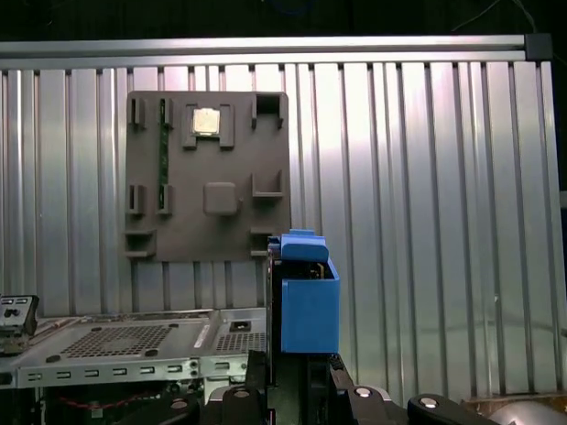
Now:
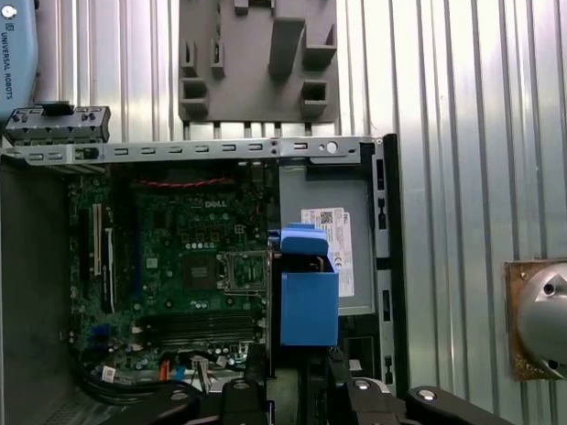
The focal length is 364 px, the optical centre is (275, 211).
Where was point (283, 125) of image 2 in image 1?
[233, 264]
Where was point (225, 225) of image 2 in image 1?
hidden
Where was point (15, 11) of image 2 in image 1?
out of view
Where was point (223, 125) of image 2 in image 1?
[171, 266]
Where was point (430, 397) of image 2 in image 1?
on the gripper
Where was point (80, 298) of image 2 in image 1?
out of view
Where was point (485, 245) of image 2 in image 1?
[441, 383]
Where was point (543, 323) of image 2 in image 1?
out of view
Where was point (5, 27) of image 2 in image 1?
out of view
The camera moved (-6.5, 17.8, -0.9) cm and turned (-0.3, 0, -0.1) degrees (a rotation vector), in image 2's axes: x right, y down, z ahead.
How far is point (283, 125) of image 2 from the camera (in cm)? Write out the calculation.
Match in image 1: (233, 264)
Lens distortion: small
Without the rotation = (233, 264) rotated by (0.3, 0, 0.1) degrees = (233, 262)
Shift in y = 262 - 125 = 137 px
Pixels from centre = 262 - 211 = 51 px
Depth = (focal length * move down - pixels from centre * move ahead) / shift = (364 * 17.8 - 51 * (-0.9)) / 137 = (6479.2 - (-45.9)) / 137 = 6525.1 / 137 = 47.6 cm
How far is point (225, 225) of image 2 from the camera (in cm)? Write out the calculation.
Match in image 1: hidden, so can't triangulate
Depth by eye ≈ 45.0 cm
